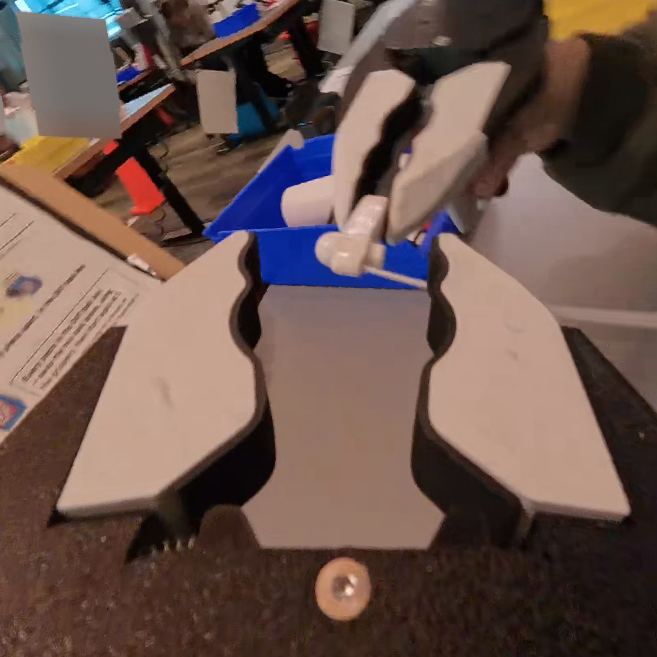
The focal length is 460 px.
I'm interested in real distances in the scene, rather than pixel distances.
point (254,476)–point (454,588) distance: 35 millimetres
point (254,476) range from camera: 76 millimetres
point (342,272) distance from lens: 157 millimetres
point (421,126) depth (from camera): 217 millimetres
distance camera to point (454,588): 52 millimetres
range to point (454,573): 53 millimetres
